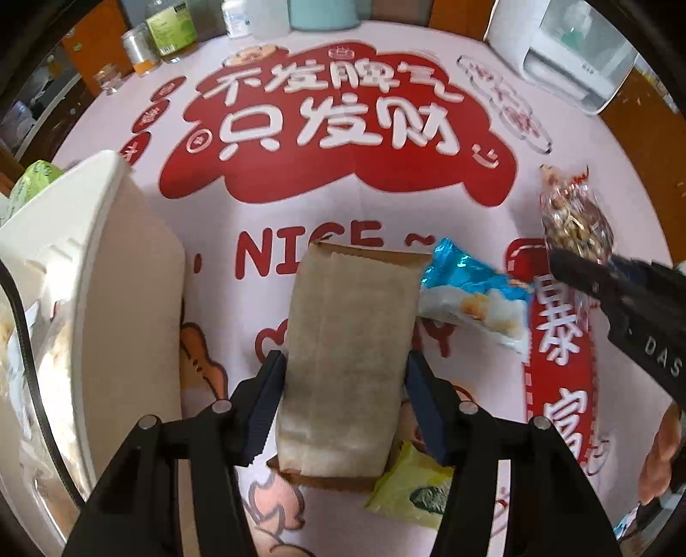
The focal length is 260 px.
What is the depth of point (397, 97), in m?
0.201
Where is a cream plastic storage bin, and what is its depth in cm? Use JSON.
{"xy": [129, 300], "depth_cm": 8.5}
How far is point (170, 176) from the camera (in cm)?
17.1
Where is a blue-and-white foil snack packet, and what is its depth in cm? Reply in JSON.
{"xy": [476, 300], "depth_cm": 12.7}
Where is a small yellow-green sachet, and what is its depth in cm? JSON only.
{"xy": [412, 489], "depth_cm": 9.6}
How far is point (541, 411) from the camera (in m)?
0.129
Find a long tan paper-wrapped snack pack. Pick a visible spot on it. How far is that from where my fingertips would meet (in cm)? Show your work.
Where the fingertips would meet: at (340, 359), depth: about 13.1 cm
Long tan paper-wrapped snack pack: at (347, 364), depth: about 11.0 cm
Ahead = object depth - fingertip depth = 11.0 - 13.1 = -2.1 cm
Right of the fingertips: about 0.3 cm
Down from the fingertips: about -0.3 cm
Total distance = sqrt(ahead^2 + right^2 + down^2) = sqrt((-2.1)^2 + 0.3^2 + (-0.3)^2) = 2.1 cm
